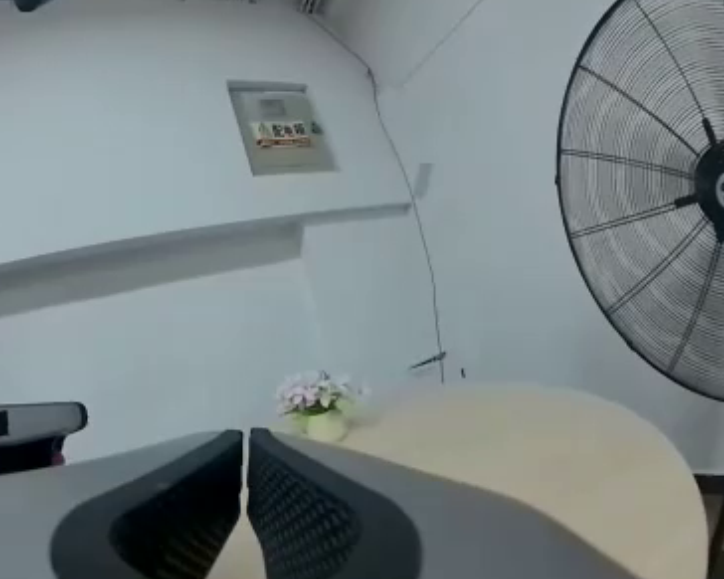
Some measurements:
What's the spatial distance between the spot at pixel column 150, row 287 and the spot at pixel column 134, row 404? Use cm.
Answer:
About 46.9 cm apart.
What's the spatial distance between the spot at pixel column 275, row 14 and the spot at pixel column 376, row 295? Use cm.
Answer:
About 190.5 cm apart.
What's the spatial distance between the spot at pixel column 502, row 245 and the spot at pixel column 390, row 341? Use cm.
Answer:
About 69.4 cm apart.
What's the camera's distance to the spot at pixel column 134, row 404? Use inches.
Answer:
It's about 33.4 in away.
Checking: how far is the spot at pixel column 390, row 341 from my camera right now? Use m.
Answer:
Its depth is about 1.487 m.
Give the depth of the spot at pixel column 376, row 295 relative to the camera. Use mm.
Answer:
1492 mm from the camera.
